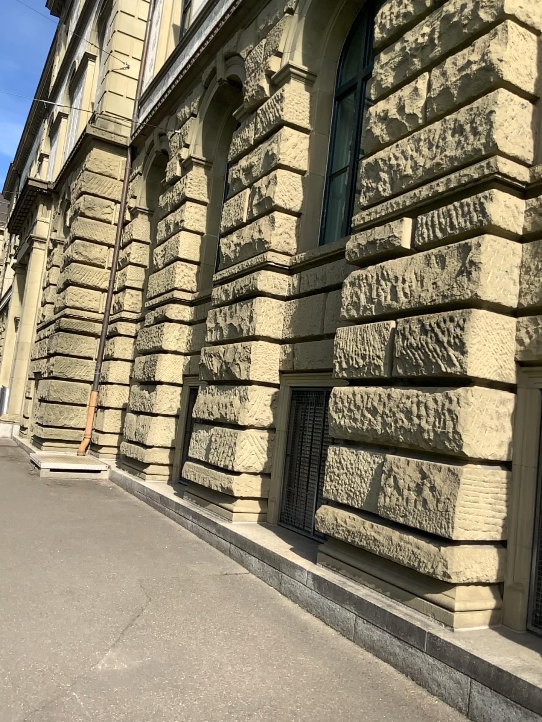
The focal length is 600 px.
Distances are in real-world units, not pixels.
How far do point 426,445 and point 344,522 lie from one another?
1.12 m

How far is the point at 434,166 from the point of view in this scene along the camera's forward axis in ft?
14.9

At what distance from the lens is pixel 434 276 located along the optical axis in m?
4.29

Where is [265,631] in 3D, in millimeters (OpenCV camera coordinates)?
(-31, 1900, 4094)

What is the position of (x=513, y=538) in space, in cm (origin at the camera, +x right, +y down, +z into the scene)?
(155, 118, 383)

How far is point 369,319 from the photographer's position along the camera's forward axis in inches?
190

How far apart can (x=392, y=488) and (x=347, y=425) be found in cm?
78

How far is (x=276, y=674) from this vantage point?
11.6 ft

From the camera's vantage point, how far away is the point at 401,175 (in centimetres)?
489

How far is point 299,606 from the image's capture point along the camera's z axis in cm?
455

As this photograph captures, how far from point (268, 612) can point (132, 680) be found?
53.4 inches

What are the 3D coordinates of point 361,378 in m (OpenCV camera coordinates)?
(0.73, 0.20, 4.80)

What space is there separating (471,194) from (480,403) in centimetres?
149

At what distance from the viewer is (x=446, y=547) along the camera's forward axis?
380 cm

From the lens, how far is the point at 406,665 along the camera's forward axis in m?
3.70

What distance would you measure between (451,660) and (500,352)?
6.19 ft

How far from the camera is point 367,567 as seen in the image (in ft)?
14.9
